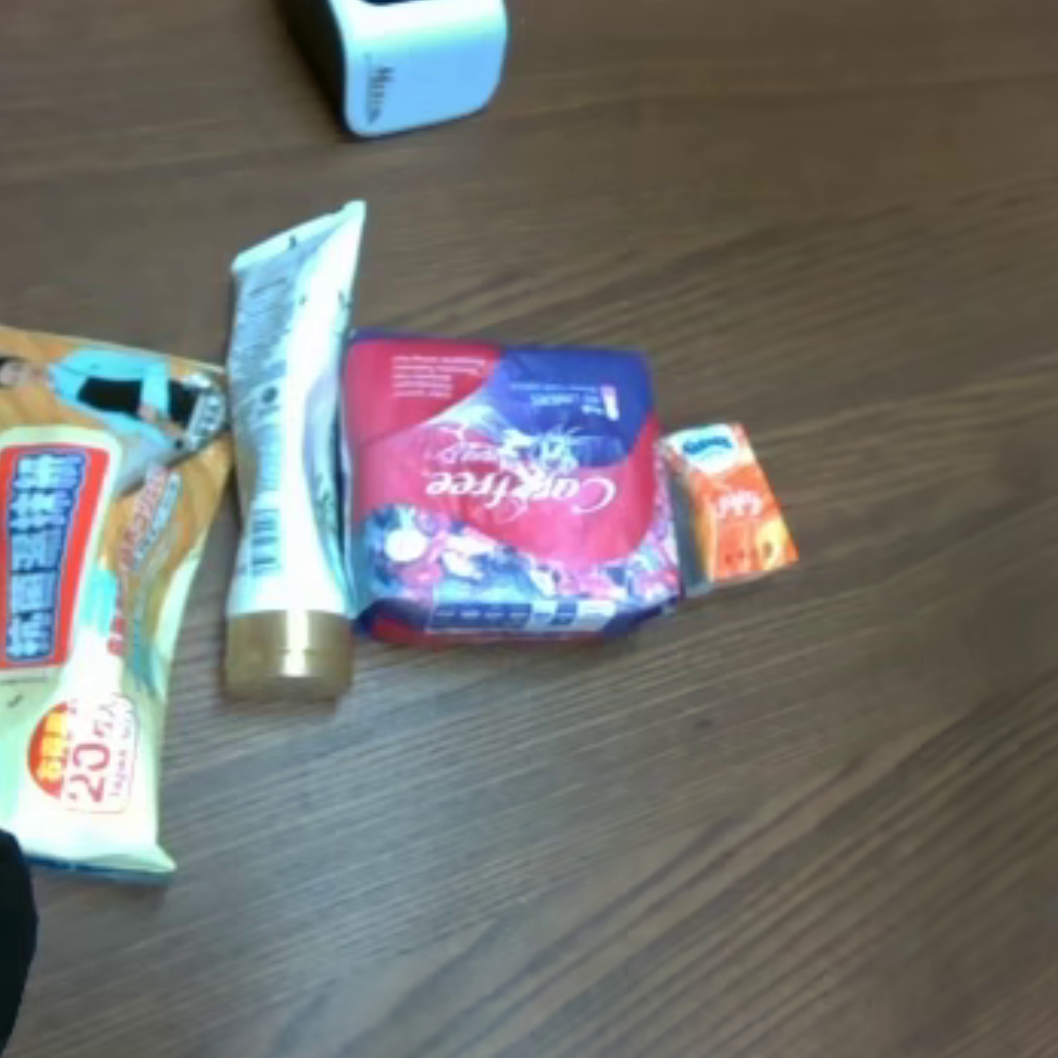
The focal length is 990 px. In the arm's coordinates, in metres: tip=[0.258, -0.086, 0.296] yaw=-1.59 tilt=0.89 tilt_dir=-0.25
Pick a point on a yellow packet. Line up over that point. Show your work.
Yellow packet: at (59, 455)
Going straight down, the gripper lands at: (298, 937)
Gap right in the picture ≈ -0.106 m
Gap up in the picture ≈ 0.161 m
Picture right, in the arm's axes = (cos(yaw), sin(yaw)) = (cos(-1.59), sin(-1.59)) = (-0.019, -1.000)
Picture up, in the arm's axes = (-sin(yaw), cos(yaw)) = (1.000, -0.019)
Move = gap right × picture right + gap up × picture up = -0.106 × (-0.019, -1.000) + 0.161 × (1.000, -0.019) = (0.163, 0.103) m
New position = tip + move = (0.258, -0.086) + (0.163, 0.103) = (0.421, 0.017) m
Length of the move = √(0.163² + 0.103²) = 0.193 m
Lined up before the move (within 0.02 m)? 0.193 ≥ 0.02, so no
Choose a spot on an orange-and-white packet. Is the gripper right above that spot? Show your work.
Orange-and-white packet: at (736, 547)
Going straight down, the gripper lands at: (298, 937)
Gap right in the picture ≈ 0.172 m
Gap up in the picture ≈ 0.165 m
Picture right, in the arm's axes = (cos(yaw), sin(yaw)) = (cos(-1.59), sin(-1.59)) = (-0.019, -1.000)
Picture up, in the arm's axes = (-sin(yaw), cos(yaw)) = (1.000, -0.019)
Move = gap right × picture right + gap up × picture up = 0.172 × (-0.019, -1.000) + 0.165 × (1.000, -0.019) = (0.162, -0.175) m
New position = tip + move = (0.258, -0.086) + (0.162, -0.175) = (0.420, -0.261) m
Length of the move = √(0.162² + (-0.175)²) = 0.238 m
Lined up (within 0.02 m)? 0.238 ≥ 0.02, so no
